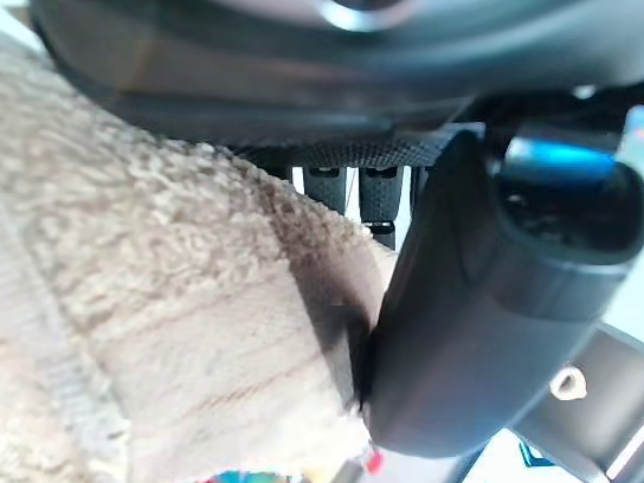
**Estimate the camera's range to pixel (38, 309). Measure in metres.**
0.066 metres or so.

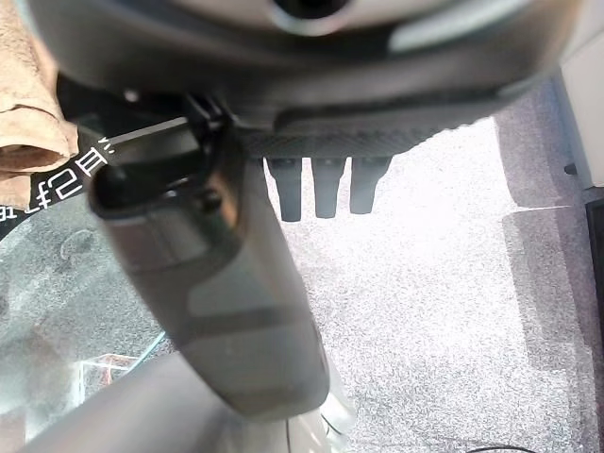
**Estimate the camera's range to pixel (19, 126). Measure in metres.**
0.215 metres or so.

